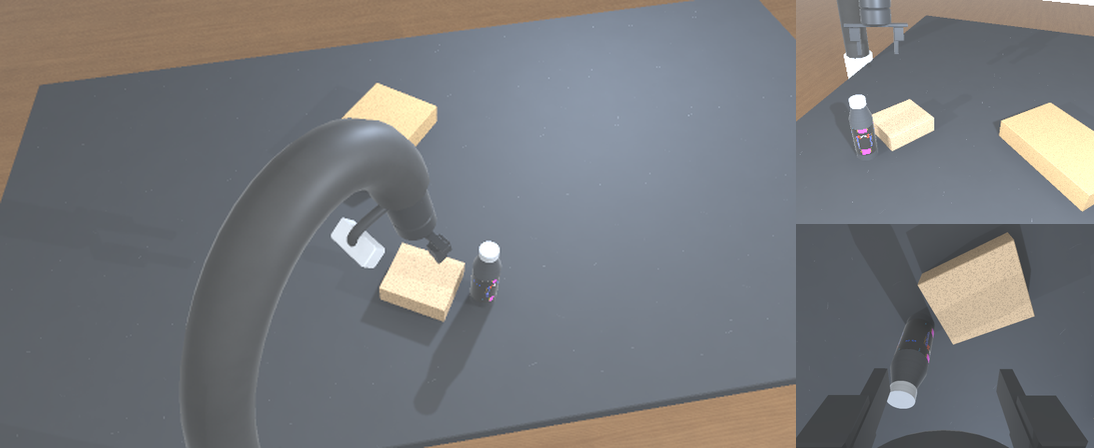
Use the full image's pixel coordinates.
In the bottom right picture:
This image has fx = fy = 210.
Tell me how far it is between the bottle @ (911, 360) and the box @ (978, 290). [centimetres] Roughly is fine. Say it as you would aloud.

eleven centimetres

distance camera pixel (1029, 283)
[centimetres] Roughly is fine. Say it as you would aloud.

twenty-seven centimetres

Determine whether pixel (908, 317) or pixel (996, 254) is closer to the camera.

pixel (996, 254)

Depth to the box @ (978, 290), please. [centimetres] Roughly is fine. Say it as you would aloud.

twenty-four centimetres

